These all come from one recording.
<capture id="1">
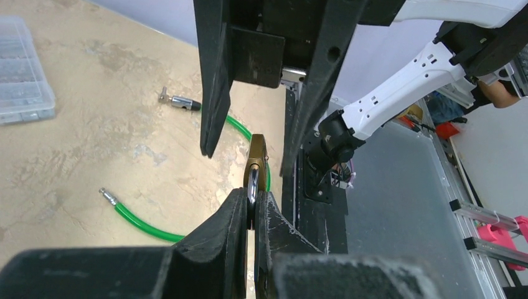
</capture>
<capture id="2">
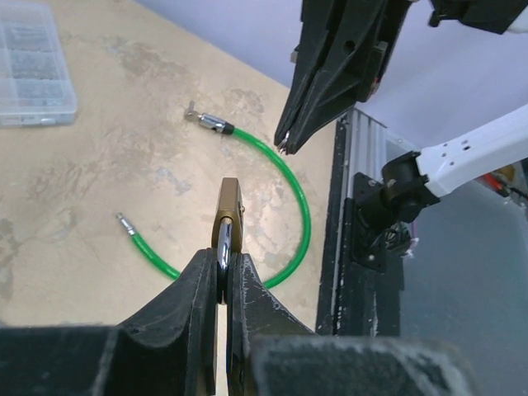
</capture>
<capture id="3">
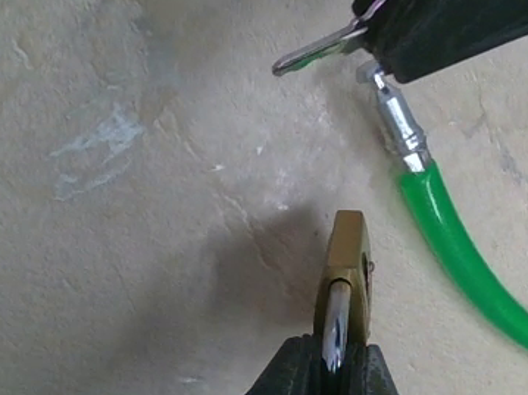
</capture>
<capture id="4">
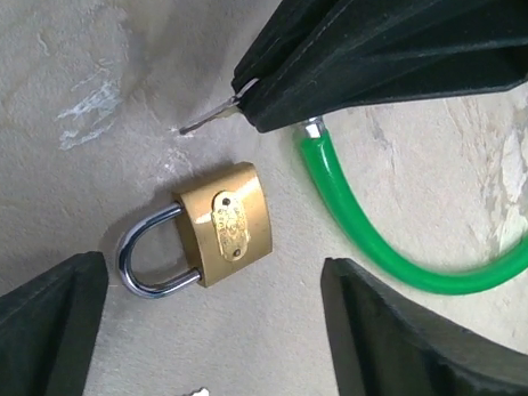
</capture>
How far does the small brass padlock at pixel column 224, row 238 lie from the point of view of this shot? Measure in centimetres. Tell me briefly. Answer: Depth: 17.2 centimetres.
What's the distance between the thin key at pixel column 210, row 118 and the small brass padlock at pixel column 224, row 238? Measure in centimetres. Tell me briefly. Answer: Estimated: 4.3 centimetres.
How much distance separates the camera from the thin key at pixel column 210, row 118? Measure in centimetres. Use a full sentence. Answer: The thin key at pixel column 210, row 118 sits about 17.3 centimetres away.
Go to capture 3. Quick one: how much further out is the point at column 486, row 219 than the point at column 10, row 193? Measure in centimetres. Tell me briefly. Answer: The point at column 486, row 219 sits 6.1 centimetres further back.
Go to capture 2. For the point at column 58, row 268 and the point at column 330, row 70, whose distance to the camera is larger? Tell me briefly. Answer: The point at column 58, row 268, by depth.
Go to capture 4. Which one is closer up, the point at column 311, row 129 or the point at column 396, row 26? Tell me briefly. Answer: Going with the point at column 396, row 26.
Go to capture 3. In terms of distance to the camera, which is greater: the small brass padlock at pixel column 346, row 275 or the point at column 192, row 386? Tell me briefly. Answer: The point at column 192, row 386 lies farther out.
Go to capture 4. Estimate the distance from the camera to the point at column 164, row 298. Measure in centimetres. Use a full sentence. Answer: The camera is 17.7 centimetres from the point at column 164, row 298.
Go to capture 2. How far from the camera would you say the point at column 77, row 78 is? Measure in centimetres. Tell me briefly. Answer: Depth: 52.3 centimetres.
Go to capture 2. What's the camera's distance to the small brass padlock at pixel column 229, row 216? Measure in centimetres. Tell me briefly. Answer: About 14.3 centimetres from the camera.
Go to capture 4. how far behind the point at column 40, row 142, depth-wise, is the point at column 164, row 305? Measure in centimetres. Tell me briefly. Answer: 3.4 centimetres farther.
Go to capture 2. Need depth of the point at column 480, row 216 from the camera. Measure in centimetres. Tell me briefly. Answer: Roughly 85.6 centimetres.
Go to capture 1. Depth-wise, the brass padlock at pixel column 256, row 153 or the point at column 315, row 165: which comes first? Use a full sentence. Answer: The brass padlock at pixel column 256, row 153 is the nearer one.
